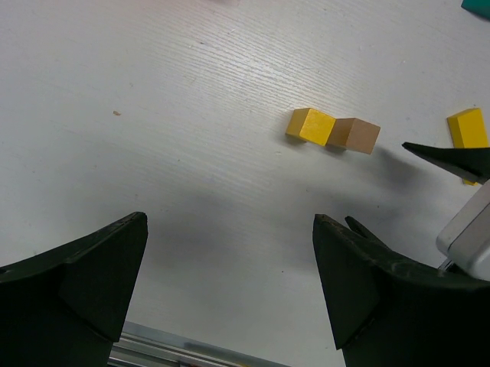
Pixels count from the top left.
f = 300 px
Query: From the camera's view, which way would the brown block at (353, 134) have to be slid to move it toward the gripper, left or right?
Result: Left
Query: If I flick the brown block at (353, 134) sideways toward whichever left-or-right border of the image is closest, does it go right or left?
Result: Right
